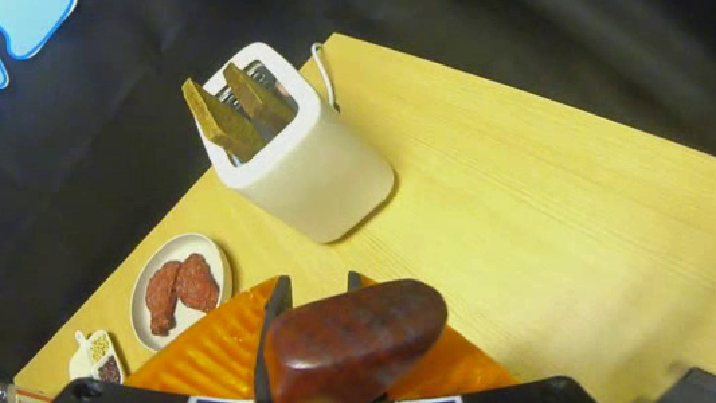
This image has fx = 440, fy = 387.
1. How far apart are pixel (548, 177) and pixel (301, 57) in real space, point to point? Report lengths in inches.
~24.0 in
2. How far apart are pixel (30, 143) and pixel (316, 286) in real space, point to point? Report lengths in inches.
~20.9 in
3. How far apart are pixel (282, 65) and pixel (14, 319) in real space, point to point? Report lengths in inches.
~31.5 in
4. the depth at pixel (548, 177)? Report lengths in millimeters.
The camera is 388 mm from pixel (548, 177).
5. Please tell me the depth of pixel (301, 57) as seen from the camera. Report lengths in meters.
I'd estimate 0.821 m.
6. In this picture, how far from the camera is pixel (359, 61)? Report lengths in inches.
About 24.7 in from the camera.
